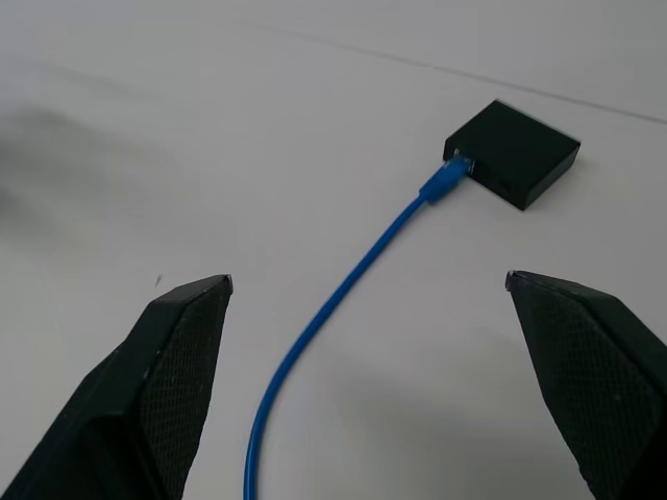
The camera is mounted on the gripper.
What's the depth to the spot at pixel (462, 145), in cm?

Roughly 22.5 cm.

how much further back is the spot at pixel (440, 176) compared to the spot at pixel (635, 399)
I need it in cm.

Around 15.8 cm, I think.

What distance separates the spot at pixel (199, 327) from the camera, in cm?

The spot at pixel (199, 327) sits about 7.9 cm away.

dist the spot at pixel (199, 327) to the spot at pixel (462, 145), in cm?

I'd say 19.0 cm.

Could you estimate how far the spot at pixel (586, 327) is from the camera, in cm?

Roughly 7.2 cm.

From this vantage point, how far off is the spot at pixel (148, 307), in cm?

I'd estimate 7.5 cm.

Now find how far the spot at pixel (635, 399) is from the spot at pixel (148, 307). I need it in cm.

My estimate is 8.1 cm.

